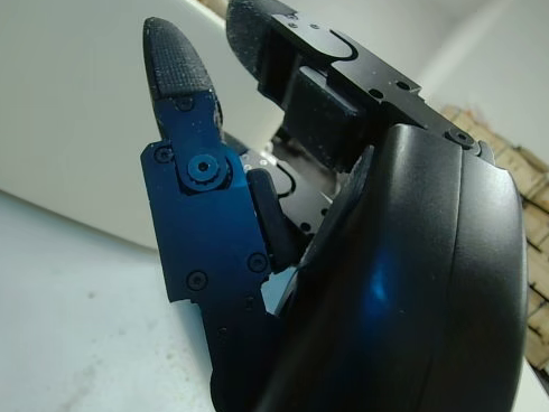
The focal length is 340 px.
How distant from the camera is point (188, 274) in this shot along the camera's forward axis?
7.1 cm

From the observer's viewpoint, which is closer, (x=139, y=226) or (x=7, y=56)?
(x=7, y=56)

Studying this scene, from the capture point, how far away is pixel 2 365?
150 mm

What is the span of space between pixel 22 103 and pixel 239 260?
0.19 meters

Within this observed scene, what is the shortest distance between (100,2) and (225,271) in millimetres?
170

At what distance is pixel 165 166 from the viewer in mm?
74

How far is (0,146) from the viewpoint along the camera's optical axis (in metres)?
0.20

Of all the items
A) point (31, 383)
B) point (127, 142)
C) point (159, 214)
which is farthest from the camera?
point (127, 142)

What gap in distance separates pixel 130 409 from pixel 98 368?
0.03 meters

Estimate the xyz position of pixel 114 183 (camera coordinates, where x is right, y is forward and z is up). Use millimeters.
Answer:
(-103, 222, 15)

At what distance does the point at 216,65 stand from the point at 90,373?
174mm

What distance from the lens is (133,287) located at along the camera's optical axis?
8.83 inches

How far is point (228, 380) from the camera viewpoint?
0.221ft

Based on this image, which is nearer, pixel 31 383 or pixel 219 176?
pixel 219 176

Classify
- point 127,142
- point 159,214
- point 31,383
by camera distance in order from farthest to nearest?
point 127,142 → point 31,383 → point 159,214

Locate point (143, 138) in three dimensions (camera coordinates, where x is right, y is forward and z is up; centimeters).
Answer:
(-8.0, 21.1, 4.2)

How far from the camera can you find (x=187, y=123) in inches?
3.02

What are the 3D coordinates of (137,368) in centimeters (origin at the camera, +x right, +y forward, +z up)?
(-7.3, 18.4, -8.7)

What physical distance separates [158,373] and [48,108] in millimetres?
159

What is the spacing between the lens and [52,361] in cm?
16.3

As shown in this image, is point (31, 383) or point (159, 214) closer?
point (159, 214)

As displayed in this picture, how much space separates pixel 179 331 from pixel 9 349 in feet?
0.29

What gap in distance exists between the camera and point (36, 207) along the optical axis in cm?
22.6
